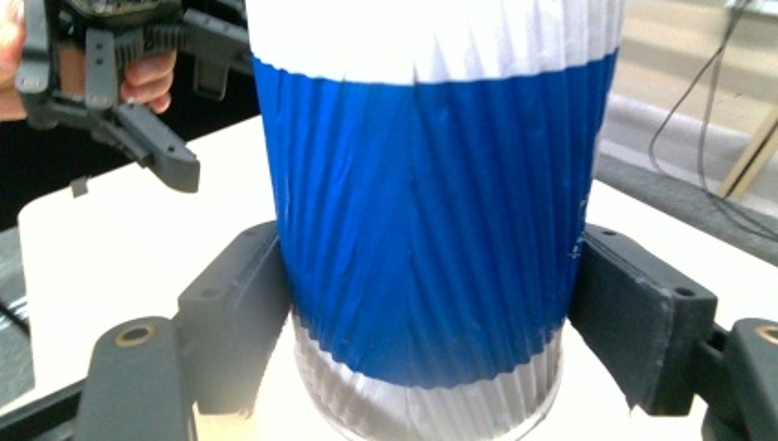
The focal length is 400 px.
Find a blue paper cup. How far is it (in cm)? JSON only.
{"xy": [433, 98], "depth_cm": 4.9}
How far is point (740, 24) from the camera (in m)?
1.181
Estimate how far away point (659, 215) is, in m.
0.449
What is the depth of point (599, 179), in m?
1.533
